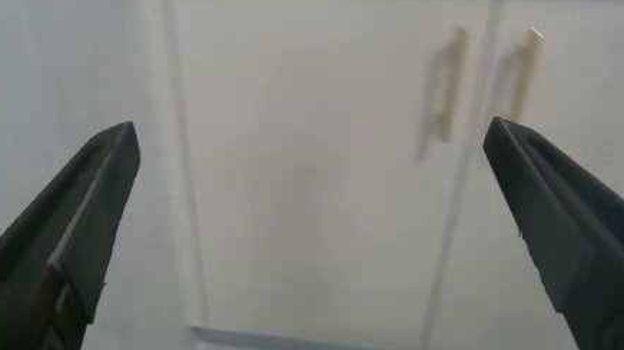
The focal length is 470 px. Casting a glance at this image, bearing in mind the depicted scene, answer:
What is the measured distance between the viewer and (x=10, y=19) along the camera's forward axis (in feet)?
1.352

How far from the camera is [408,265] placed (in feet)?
2.506

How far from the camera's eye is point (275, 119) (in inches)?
25.28

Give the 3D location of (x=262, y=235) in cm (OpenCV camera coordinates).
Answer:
(-8.2, 9.6, 75.4)

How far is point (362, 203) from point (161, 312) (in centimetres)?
37.5

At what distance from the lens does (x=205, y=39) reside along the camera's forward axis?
594 millimetres

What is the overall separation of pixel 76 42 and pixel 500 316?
76.0cm

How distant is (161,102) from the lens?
645 mm

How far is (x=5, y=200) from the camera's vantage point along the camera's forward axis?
0.422m

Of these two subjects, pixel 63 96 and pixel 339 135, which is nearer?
pixel 63 96

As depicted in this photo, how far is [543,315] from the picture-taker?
0.801 metres

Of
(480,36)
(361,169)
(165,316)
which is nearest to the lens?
(480,36)

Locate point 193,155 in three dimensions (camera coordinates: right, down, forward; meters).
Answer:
(-0.177, -0.030, 0.682)

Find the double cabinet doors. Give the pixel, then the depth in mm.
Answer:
(475, 95), 601 mm

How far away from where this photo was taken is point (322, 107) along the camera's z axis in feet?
2.058

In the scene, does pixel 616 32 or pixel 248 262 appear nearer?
pixel 616 32

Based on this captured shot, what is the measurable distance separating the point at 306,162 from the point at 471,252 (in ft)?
0.966

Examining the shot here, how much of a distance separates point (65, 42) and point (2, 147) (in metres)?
0.138
